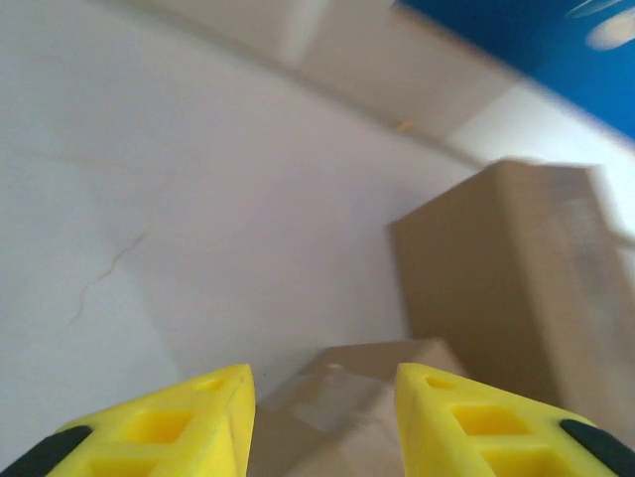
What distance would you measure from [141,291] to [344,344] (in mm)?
199

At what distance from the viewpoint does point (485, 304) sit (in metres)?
0.322

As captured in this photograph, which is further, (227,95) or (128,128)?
(227,95)

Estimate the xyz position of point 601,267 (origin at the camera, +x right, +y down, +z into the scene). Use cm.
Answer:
(24.1, 2.5, 32.8)

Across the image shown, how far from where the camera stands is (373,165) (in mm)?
479

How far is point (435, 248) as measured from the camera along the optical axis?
373mm

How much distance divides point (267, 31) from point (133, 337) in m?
0.348

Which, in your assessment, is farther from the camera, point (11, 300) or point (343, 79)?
point (343, 79)

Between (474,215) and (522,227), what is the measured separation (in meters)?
0.038

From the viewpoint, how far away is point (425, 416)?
0.231 ft

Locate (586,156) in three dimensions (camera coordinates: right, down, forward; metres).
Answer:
(0.354, -0.107, 0.508)

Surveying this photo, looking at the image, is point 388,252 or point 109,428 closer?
point 109,428

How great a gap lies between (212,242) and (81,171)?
0.431ft

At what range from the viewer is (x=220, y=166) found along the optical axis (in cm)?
40.0

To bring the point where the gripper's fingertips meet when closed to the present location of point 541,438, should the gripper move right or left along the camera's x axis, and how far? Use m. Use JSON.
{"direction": "right", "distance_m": 0.033}

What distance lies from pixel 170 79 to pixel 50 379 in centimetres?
30.2

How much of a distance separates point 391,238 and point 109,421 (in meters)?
0.400

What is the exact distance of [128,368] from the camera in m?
0.316

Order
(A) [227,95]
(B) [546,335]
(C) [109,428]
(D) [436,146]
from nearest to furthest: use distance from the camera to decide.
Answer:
(C) [109,428], (B) [546,335], (A) [227,95], (D) [436,146]

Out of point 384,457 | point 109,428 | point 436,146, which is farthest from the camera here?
point 436,146

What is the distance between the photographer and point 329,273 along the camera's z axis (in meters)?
0.411

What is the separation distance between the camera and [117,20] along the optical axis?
0.406 m

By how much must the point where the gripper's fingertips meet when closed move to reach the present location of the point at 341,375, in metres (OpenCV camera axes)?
(0.016, 0.068, 0.199)

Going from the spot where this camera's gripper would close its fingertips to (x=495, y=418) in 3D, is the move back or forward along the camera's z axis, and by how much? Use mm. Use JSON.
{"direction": "back", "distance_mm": 23}

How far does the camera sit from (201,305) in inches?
13.88

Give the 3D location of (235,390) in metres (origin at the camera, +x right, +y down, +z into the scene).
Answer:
(-0.016, 0.030, 0.077)

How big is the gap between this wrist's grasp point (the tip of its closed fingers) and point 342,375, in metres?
0.209
